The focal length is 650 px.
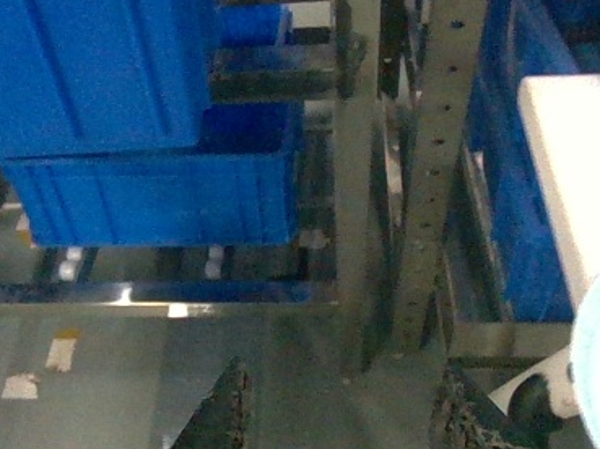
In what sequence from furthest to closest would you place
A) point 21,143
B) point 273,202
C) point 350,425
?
point 350,425, point 273,202, point 21,143

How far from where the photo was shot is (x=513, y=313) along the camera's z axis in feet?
2.62

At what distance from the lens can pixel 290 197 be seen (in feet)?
3.10

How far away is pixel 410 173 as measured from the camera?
29.78 inches

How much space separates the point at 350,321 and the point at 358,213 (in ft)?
0.74

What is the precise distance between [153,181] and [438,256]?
1.342 feet

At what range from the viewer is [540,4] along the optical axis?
67.0cm

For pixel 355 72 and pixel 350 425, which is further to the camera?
pixel 350 425

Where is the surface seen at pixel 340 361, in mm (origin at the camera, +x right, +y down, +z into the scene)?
(64, 225, 1059)

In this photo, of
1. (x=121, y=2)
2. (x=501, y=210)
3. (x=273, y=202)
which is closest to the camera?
(x=121, y=2)

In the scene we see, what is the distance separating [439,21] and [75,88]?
0.33m

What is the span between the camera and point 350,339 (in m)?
0.97

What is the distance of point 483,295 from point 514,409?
0.23 m

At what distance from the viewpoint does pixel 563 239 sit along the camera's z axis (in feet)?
1.34

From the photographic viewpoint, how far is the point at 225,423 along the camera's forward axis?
0.08m

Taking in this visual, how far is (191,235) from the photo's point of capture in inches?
38.57

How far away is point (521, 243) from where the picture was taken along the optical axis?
72.9cm

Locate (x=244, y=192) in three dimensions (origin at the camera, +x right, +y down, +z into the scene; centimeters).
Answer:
(-8.0, -4.4, 91.6)

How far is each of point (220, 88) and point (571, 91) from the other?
12.20 inches

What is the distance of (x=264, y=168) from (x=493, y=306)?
353 millimetres

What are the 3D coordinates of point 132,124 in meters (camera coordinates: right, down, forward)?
(-0.126, -0.074, 0.484)

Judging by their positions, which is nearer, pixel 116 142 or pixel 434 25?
pixel 116 142

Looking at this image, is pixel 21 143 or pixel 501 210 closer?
pixel 21 143
